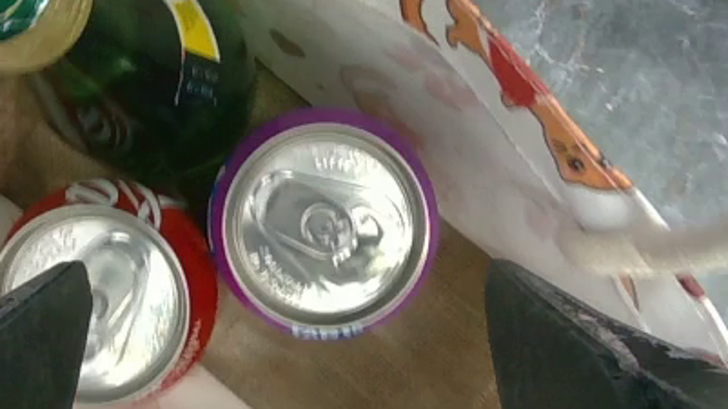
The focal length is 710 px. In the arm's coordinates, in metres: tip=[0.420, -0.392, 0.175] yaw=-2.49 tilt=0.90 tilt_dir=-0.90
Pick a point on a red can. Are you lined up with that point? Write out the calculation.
Red can: pixel (135, 379)
Where the gripper would land if lowered vertically: (289, 254)
Gap right in the image: about -0.041 m
Gap up in the image: about -0.033 m
Image right, in the arm's axes = (cos(yaw), sin(yaw)) = (cos(-2.49), sin(-2.49)) = (-0.795, -0.606)
Image up, in the arm's axes = (-sin(yaw), cos(yaw)) = (0.606, -0.795)
Move = gap right * image right + gap up * image up = -0.041 * (-0.795, -0.606) + (-0.033) * (0.606, -0.795) = (0.013, 0.051) m
New position = tip + move = (0.420, -0.392) + (0.013, 0.051) = (0.433, -0.341) m
Distance to move = sqrt(0.013^2 + 0.051^2) = 0.053 m
Lined up (within 0.02 m)? 0.053 >= 0.02, so no
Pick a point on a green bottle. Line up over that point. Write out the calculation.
Green bottle: pixel (135, 51)
Where the gripper would land if lowered vertically: (289, 254)
Gap right in the image: about -0.035 m
Gap up in the image: about 0.049 m
Image right, in the arm's axes = (cos(yaw), sin(yaw)) = (cos(-2.49), sin(-2.49)) = (-0.795, -0.606)
Image up, in the arm's axes = (-sin(yaw), cos(yaw)) = (0.606, -0.795)
Move = gap right * image right + gap up * image up = -0.035 * (-0.795, -0.606) + 0.049 * (0.606, -0.795) = (0.058, -0.018) m
New position = tip + move = (0.420, -0.392) + (0.058, -0.018) = (0.478, -0.410) m
Distance to move = sqrt(0.058^2 + (-0.018)^2) = 0.061 m
Lined up already (within 0.02 m)? 0.061 >= 0.02, so no
